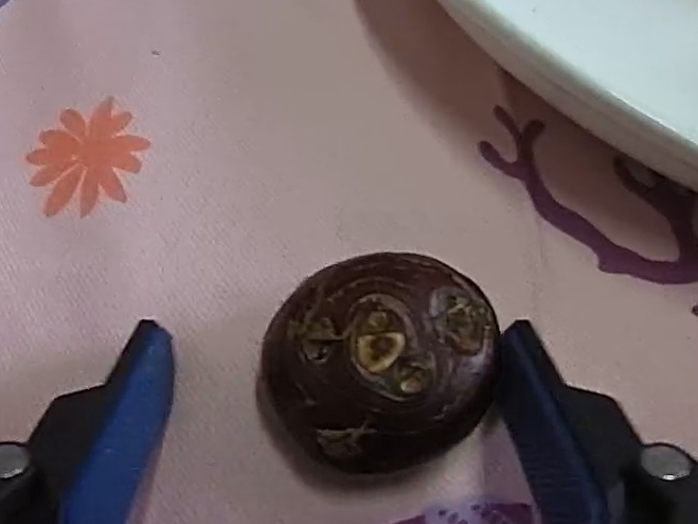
Q1. Estimate the dark brown fruit at (380, 352)'s real width, not how big it looks in the image. Report lengths in metres. Round it. Reply in plain English.
A1. To grasp the dark brown fruit at (380, 352), the gripper must open about 0.04 m.

Q2. I'd like the distance from the camera to the dark brown fruit at (380, 352). Report lengths in metres. Round it. Reply in plain English.
A2. The z-distance from the camera to the dark brown fruit at (380, 352) is 0.10 m.

Q3. Estimate how far the white plate at (627, 21) lies from the dark brown fruit at (380, 352) in the physical scene. Report lengths in metres. Round it. Reply in plain English.
A3. Measured in 3D, the distance from the dark brown fruit at (380, 352) to the white plate at (627, 21) is 0.14 m.

